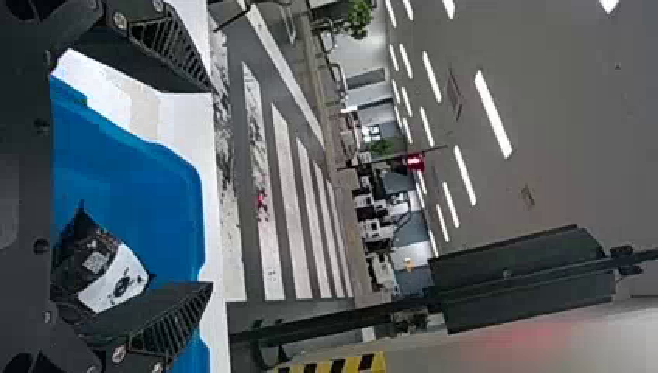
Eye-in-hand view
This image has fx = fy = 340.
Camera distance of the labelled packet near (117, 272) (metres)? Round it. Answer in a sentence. The depth at the labelled packet near (117, 272) is 0.3 metres.
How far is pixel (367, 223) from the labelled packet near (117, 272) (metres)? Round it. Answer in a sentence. As the crow flies, pixel (367, 223) to the labelled packet near (117, 272) is 7.9 metres.
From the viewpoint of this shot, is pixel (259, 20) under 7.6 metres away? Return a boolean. true
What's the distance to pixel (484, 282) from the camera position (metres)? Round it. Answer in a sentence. From where the picture was taken, pixel (484, 282) is about 1.4 metres away.
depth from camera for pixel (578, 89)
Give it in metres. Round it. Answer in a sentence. Pixel (578, 89) sits 2.7 metres from the camera.
